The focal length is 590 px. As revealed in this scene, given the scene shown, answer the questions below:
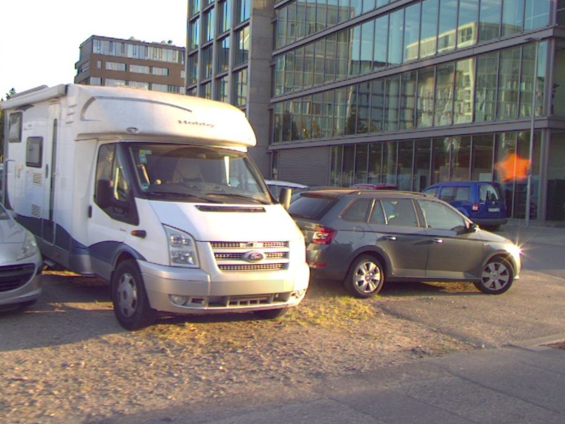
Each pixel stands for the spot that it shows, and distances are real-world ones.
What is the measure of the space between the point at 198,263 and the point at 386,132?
96.5ft

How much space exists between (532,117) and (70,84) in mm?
23121

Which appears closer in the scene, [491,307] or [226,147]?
[226,147]

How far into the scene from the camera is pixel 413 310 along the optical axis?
775 cm

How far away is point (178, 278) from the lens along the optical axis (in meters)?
5.46

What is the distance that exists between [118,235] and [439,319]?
401 centimetres

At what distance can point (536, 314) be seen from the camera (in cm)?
835

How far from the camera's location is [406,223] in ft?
29.6

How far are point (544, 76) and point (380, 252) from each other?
20.3m

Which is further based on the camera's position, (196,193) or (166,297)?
(196,193)

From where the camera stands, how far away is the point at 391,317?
7.47m

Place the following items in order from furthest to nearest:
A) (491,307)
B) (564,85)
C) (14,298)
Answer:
(564,85) > (491,307) > (14,298)

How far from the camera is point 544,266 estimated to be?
1395 centimetres

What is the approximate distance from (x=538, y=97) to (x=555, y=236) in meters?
7.82

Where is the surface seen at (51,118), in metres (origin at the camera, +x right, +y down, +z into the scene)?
(-3.07, -1.20, 7.46)

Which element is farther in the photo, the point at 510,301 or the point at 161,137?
the point at 510,301

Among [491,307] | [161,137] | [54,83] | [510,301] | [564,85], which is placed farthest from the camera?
[564,85]

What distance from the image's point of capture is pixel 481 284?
9992 millimetres

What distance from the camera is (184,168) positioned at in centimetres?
769

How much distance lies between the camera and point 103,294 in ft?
23.6

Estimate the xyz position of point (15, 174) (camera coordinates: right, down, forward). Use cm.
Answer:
(-425, -58, 886)

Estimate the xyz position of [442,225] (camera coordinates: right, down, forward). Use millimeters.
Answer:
(2298, 191, 9421)

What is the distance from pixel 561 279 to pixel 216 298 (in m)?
8.46
